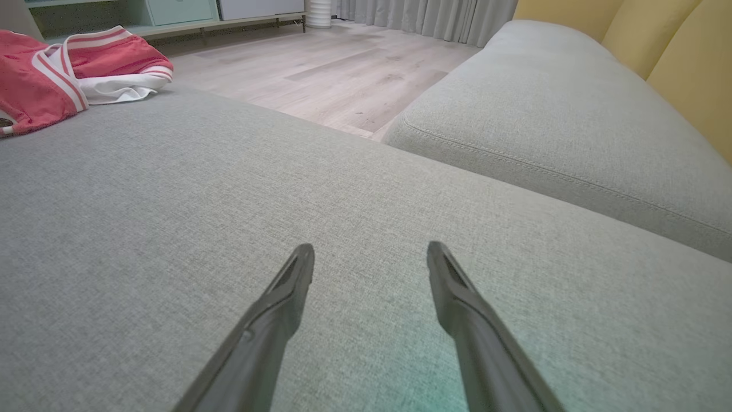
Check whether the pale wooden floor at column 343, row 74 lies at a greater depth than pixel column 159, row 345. Yes.
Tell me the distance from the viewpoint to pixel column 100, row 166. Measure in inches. 7.9 in.
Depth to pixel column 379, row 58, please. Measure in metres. 2.102 m.
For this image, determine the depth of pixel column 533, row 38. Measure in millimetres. 1079 mm.
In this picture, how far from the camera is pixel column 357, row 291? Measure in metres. 0.138 m.
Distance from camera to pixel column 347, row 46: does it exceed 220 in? No.
